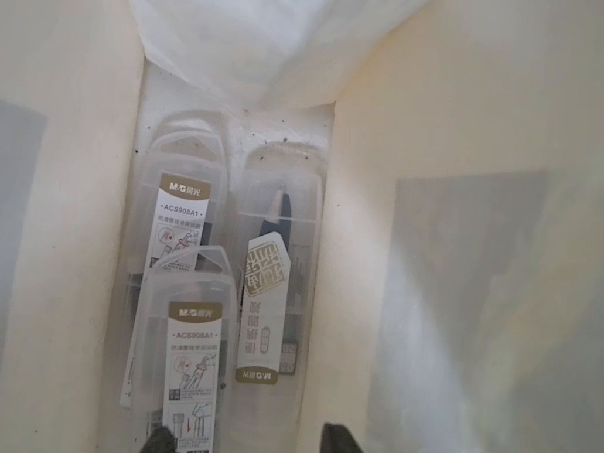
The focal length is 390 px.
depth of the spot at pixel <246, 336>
19.4 centimeters
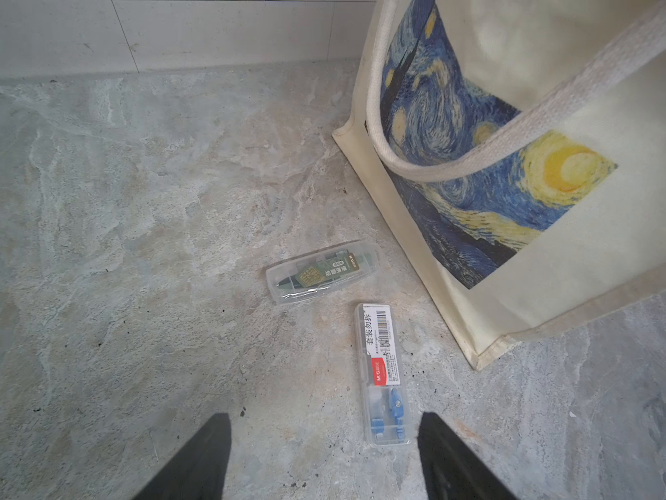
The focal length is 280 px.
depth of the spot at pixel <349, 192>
38.0 centimeters
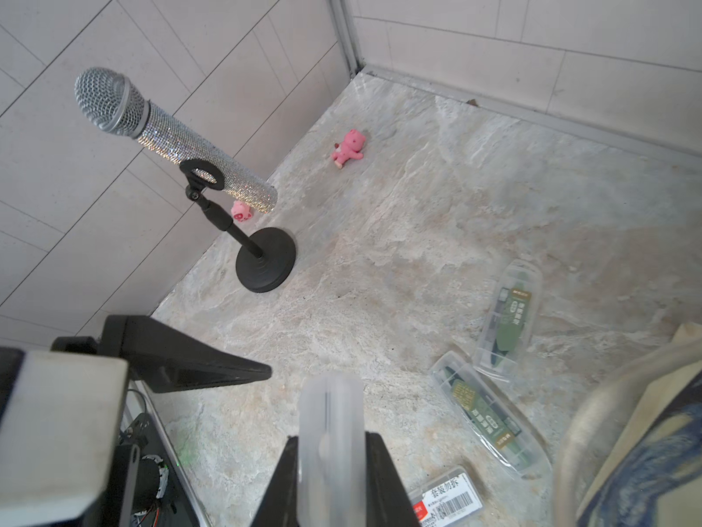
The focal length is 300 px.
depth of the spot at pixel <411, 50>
55.1 centimeters
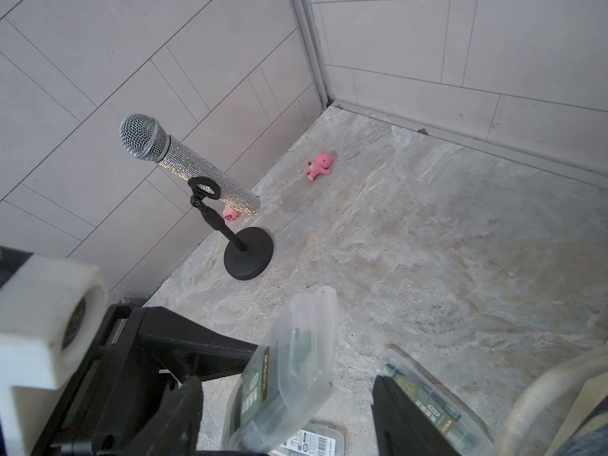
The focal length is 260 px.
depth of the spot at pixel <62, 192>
45.4 centimeters
